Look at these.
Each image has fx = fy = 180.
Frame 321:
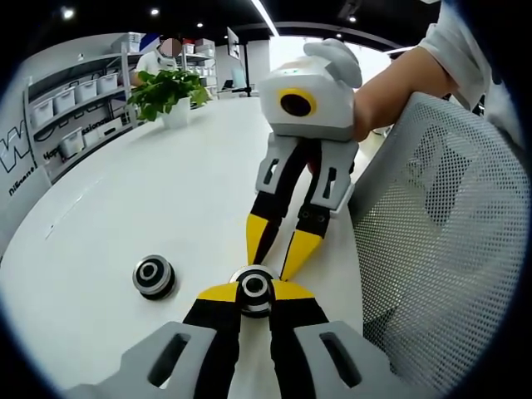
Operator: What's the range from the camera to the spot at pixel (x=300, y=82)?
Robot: 0.093 meters.
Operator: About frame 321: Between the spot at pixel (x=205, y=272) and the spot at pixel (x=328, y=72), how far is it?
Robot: 0.196 meters.
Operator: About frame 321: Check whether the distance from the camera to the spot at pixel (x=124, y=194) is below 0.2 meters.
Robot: Nope.
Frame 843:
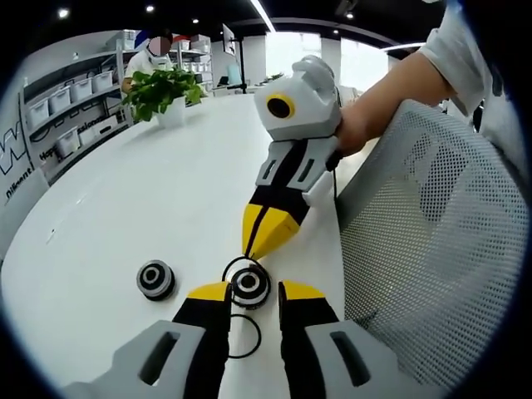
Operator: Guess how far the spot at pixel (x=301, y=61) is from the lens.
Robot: 0.127 meters.
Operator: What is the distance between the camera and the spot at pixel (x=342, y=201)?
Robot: 0.252 meters.
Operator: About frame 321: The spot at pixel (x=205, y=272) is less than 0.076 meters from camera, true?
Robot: Nope.
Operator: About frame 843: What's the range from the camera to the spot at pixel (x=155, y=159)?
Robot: 0.393 meters.
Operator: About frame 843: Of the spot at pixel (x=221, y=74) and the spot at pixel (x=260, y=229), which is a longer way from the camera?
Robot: The spot at pixel (x=221, y=74).
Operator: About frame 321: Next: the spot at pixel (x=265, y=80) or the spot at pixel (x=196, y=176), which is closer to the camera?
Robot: The spot at pixel (x=265, y=80).
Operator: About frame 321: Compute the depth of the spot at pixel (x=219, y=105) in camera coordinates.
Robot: 1.176 meters.
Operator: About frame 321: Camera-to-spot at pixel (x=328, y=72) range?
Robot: 0.092 meters.
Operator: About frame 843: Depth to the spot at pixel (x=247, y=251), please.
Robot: 0.145 meters.
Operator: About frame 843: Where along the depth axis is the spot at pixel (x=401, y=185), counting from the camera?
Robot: 0.163 meters.
